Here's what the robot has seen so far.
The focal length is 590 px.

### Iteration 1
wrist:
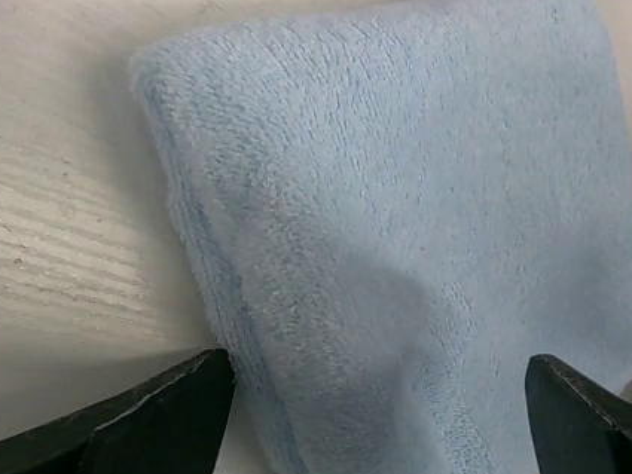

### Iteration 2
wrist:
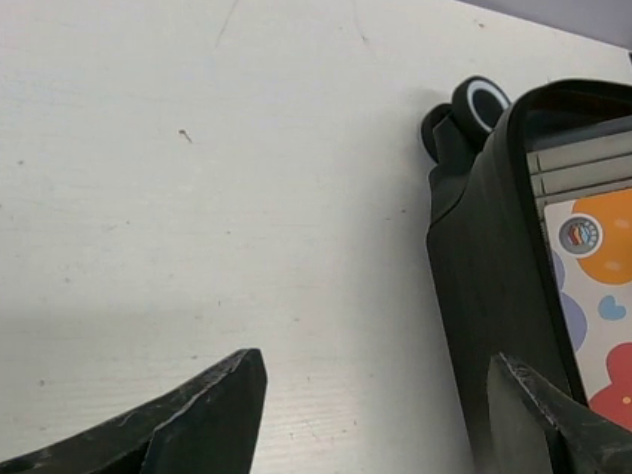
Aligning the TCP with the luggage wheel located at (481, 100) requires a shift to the right.

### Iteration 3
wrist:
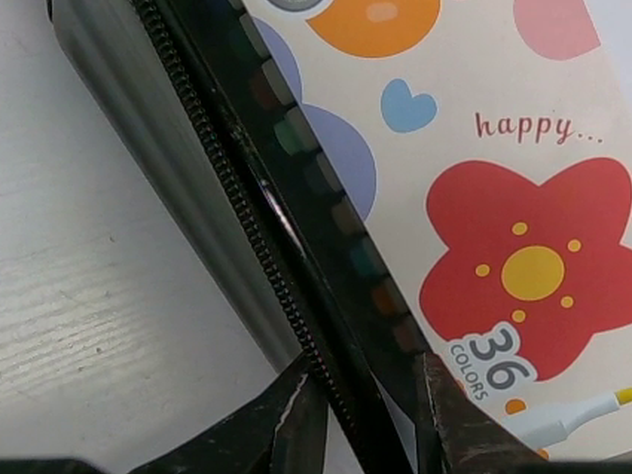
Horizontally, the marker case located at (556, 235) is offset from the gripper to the right.
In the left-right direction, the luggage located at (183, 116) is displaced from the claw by 0.045 m to the left.
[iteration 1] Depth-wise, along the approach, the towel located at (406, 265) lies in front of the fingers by 0.026 m.
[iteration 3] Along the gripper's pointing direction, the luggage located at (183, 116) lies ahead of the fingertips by 0.039 m.
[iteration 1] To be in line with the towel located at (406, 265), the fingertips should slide 0.008 m to the right.
